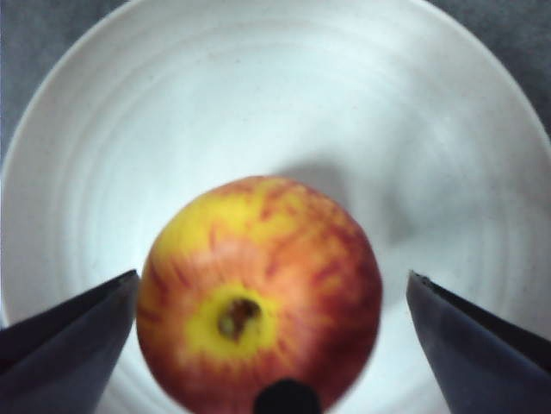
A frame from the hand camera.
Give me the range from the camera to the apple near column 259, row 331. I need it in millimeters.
That's 96 mm.

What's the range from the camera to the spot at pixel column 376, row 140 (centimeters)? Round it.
The camera is 15 cm from the spot at pixel column 376, row 140.

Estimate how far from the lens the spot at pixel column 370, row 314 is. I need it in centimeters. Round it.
Close to 10 cm.

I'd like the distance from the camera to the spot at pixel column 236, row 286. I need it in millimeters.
Maybe 95 mm.

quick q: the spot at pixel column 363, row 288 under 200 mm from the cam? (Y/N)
Y.

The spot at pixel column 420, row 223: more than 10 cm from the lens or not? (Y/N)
Y.

